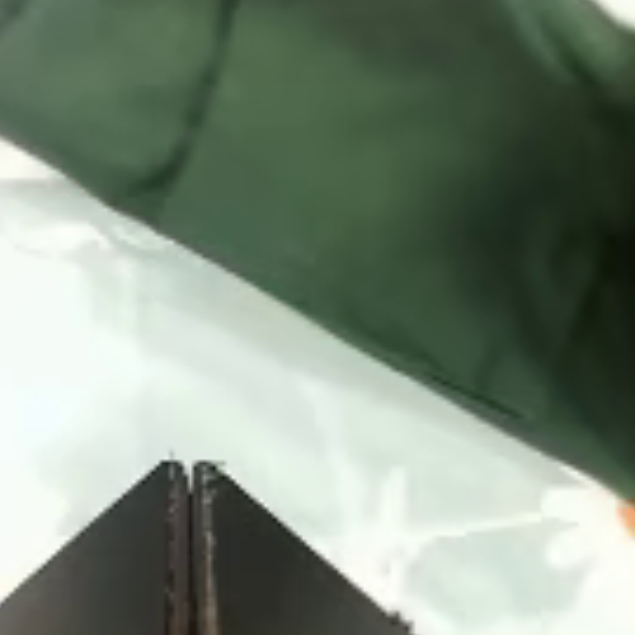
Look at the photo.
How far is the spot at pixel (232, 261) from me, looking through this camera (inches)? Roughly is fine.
Approximately 15 inches
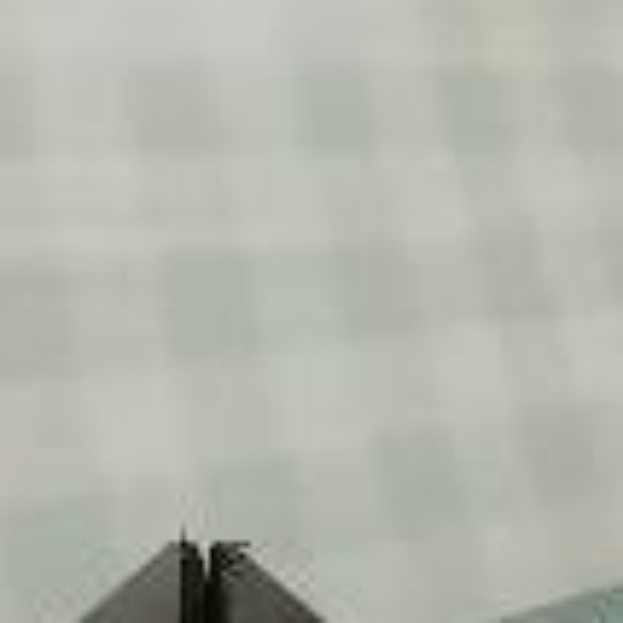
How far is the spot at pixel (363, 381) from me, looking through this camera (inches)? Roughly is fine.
Approximately 21 inches
